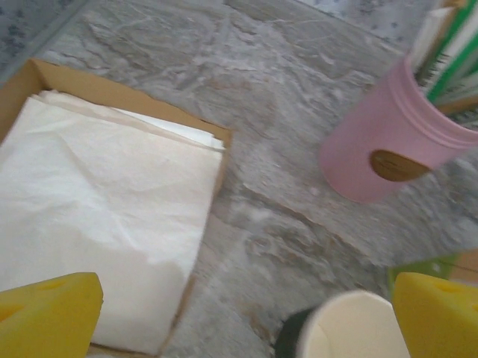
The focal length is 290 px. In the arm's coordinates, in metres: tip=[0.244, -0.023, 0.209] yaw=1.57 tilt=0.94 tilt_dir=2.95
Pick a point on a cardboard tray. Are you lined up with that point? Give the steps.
Cardboard tray: at (39, 76)
Where the gripper would land if lowered straight down: (192, 314)
Offset right in the picture ~ -0.172 m
Offset up in the picture ~ 0.211 m
Picture right, in the arm's axes = (cos(yaw), sin(yaw)) = (cos(1.57), sin(1.57)) = (0.001, 1.000)
Picture up, in the arm's axes = (-sin(yaw), cos(yaw)) = (-1.000, 0.001)
Move = offset right * picture right + offset up * picture up = -0.172 * (0.001, 1.000) + 0.211 * (-1.000, 0.001) = (-0.211, -0.172) m
Target = tip + move = (0.244, -0.023) + (-0.211, -0.172) = (0.033, -0.195) m
Distance to move = sqrt((-0.211)**2 + (-0.172)**2) = 0.272 m
Lined up (within 0.02 m)? 0.272 >= 0.02, so no
